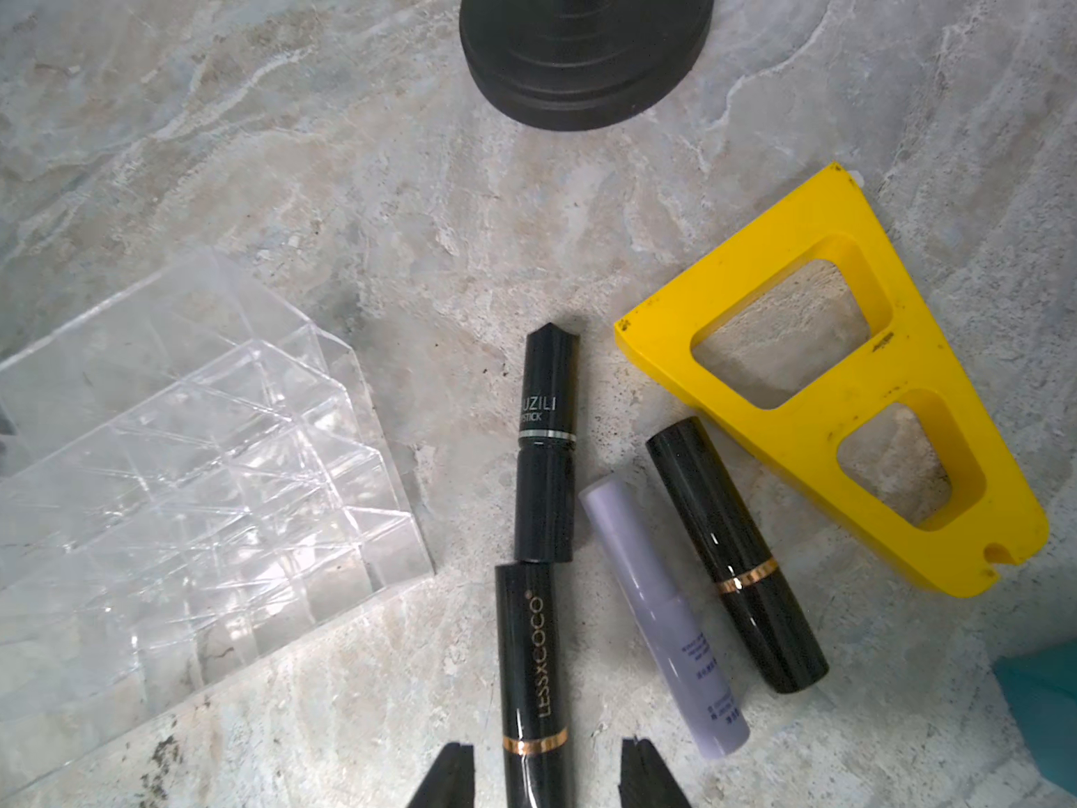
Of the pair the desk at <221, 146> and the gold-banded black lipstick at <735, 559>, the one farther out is the desk.
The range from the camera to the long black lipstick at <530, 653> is 14.5 cm.
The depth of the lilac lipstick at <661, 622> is 14.4 cm.
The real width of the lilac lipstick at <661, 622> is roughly 1.6 cm.
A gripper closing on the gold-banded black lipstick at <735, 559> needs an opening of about 1.8 cm.
